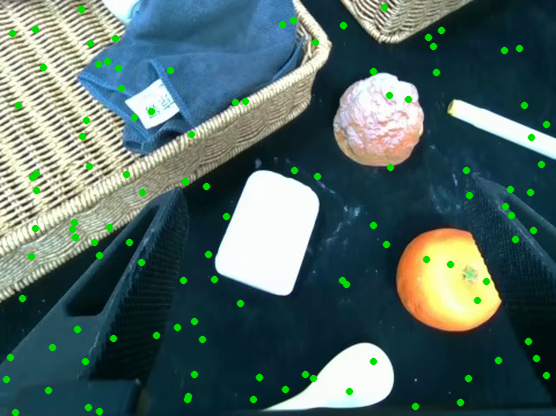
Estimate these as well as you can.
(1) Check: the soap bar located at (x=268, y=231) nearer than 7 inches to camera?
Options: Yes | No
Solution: No
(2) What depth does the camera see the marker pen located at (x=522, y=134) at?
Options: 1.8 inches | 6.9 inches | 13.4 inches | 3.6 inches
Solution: 13.4 inches
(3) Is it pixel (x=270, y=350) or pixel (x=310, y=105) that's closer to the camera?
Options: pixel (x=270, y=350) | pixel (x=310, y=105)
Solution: pixel (x=270, y=350)
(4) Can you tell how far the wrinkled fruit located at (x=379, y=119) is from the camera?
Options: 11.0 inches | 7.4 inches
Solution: 11.0 inches
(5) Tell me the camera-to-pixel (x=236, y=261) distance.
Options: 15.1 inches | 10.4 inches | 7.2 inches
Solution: 10.4 inches
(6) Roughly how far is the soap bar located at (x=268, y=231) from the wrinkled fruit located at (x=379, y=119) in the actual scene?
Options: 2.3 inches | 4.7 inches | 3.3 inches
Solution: 4.7 inches
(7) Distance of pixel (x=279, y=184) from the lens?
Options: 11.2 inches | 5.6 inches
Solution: 11.2 inches
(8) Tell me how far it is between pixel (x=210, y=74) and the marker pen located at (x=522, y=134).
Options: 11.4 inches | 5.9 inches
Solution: 11.4 inches
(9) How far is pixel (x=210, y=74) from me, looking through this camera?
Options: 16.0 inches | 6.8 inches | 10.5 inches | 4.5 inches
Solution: 10.5 inches
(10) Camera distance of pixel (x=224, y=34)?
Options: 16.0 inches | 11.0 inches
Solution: 11.0 inches
